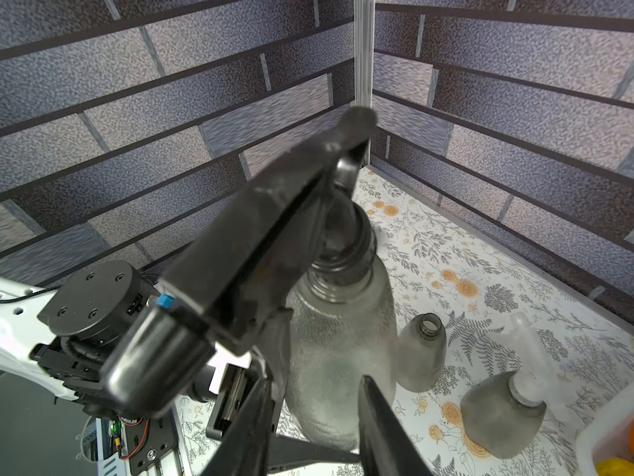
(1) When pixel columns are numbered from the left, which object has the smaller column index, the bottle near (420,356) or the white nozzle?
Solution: The bottle
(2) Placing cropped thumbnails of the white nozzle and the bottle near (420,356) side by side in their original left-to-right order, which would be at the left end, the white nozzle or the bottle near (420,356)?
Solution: The bottle
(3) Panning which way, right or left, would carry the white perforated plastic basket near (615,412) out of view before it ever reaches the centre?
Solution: Left
